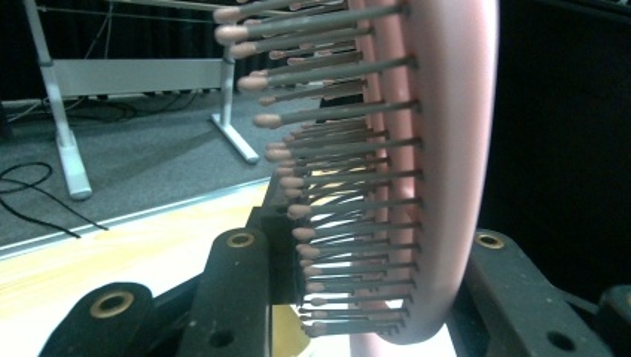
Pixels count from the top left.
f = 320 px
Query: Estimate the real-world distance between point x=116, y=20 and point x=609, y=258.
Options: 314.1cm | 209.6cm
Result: 209.6cm
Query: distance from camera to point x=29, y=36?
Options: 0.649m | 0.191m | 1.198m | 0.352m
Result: 1.198m
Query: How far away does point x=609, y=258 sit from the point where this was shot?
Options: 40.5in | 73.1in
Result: 40.5in
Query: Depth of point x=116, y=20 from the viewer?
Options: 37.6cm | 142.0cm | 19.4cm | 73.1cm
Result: 142.0cm
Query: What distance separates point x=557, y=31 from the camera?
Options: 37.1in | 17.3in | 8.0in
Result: 37.1in
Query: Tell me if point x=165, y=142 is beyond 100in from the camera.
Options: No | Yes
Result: No
